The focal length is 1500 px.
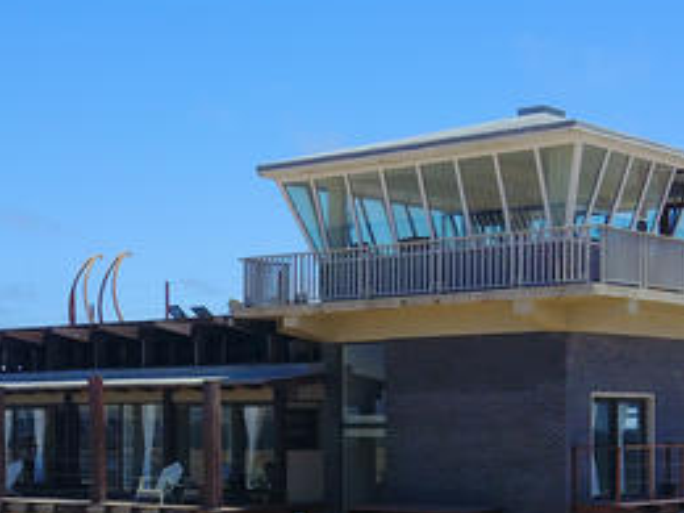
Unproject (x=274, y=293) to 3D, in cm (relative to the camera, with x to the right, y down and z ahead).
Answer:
(-124, 69, 2776)

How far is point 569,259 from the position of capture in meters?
24.2

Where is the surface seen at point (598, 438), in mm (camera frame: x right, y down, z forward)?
(4371, 3110, 25802)

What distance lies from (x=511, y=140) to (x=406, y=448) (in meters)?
5.81

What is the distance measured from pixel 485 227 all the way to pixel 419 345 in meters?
2.41

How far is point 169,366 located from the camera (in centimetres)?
3143

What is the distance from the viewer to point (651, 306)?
26280 mm

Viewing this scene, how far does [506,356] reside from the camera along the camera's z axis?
25.6m

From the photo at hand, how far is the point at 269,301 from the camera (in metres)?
27.8

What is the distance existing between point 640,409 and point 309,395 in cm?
593

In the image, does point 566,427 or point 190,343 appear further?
point 190,343

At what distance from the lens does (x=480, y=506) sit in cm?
2556

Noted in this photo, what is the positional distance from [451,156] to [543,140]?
1.93 meters

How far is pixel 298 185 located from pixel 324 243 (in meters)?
1.19

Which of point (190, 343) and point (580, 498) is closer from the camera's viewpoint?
point (580, 498)

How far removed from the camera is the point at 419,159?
2636cm

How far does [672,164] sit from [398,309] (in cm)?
540

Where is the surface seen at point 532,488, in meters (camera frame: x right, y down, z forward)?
(3.17, 3.86, 25.01)

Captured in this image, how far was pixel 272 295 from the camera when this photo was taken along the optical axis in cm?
2779

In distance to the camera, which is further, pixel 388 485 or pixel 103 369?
pixel 103 369

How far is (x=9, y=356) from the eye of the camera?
113 feet
